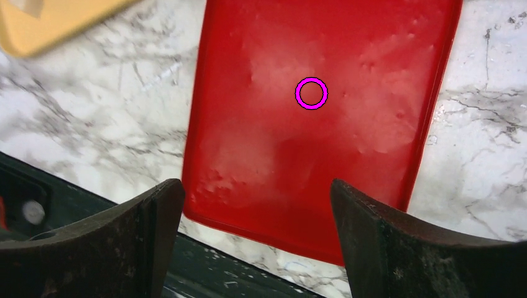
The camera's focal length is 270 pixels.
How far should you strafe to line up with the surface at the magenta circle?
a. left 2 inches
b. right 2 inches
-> b.
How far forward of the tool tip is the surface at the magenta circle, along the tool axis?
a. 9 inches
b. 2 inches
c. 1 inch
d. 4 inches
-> d.
